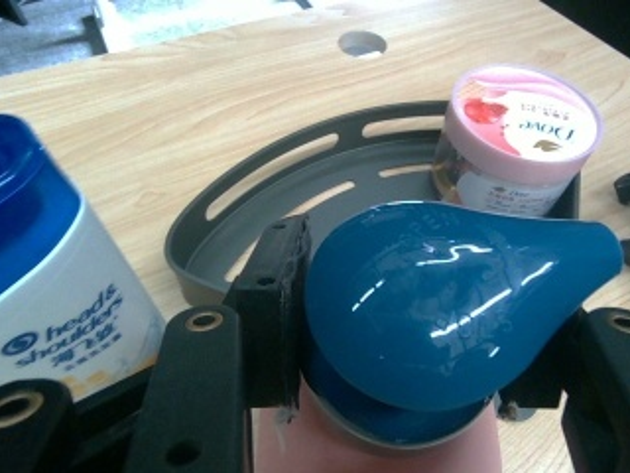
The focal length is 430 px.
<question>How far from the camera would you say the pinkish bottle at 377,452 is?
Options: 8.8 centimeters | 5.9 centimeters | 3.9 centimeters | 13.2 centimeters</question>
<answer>8.8 centimeters</answer>
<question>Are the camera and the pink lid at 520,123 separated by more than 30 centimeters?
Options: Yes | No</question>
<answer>No</answer>
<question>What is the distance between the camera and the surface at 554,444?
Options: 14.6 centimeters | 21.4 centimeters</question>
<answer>21.4 centimeters</answer>
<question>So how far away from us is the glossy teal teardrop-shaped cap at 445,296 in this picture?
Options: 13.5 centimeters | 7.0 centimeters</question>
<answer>7.0 centimeters</answer>
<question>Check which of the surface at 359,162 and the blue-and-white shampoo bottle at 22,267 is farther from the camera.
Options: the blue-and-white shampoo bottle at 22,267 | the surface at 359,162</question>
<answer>the surface at 359,162</answer>
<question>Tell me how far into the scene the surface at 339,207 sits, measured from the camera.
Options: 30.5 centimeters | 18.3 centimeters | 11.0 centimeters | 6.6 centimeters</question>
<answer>30.5 centimeters</answer>
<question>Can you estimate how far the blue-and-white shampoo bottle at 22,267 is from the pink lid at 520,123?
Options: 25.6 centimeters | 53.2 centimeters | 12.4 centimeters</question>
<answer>25.6 centimeters</answer>
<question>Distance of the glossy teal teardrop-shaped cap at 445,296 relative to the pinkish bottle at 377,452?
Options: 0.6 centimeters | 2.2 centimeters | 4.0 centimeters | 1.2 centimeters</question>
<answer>4.0 centimeters</answer>
